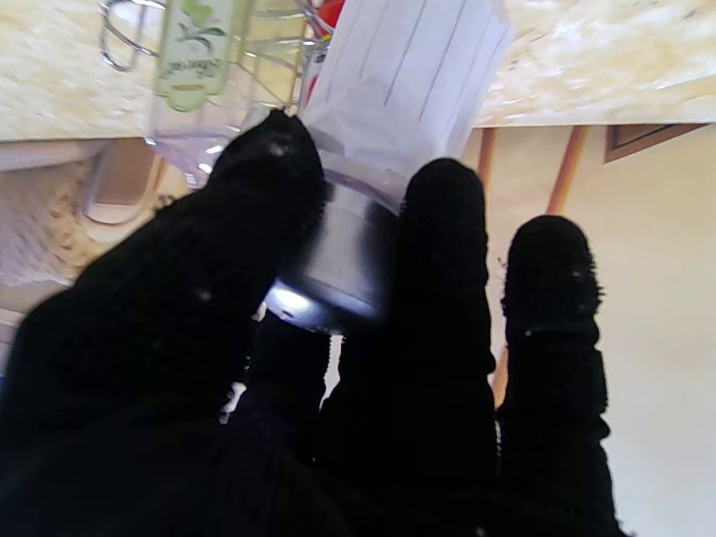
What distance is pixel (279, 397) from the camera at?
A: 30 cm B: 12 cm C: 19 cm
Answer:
B
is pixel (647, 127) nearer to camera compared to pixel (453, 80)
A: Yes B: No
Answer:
B
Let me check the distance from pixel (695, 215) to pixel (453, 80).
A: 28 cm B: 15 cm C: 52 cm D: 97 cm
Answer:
A
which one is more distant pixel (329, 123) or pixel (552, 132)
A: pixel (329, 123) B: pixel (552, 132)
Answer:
B
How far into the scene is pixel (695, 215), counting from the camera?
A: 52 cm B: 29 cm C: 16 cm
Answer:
B
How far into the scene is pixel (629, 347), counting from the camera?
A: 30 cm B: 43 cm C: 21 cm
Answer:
A
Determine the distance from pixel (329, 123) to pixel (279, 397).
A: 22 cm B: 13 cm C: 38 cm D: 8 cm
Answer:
D
